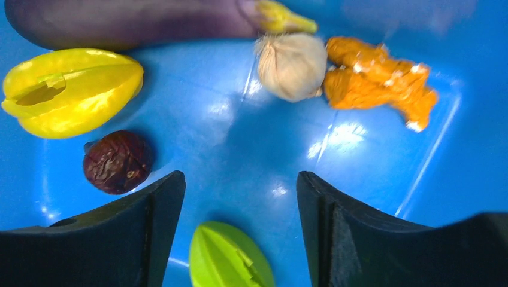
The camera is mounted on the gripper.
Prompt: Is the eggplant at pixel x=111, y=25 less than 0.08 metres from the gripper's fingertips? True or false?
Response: false

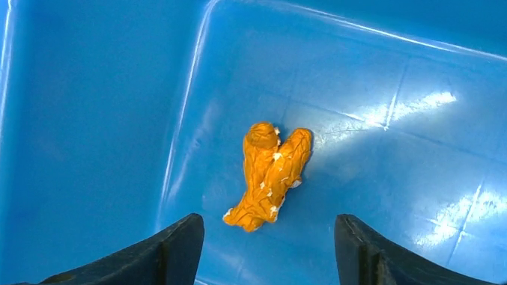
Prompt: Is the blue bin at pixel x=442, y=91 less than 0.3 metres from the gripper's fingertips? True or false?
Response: true

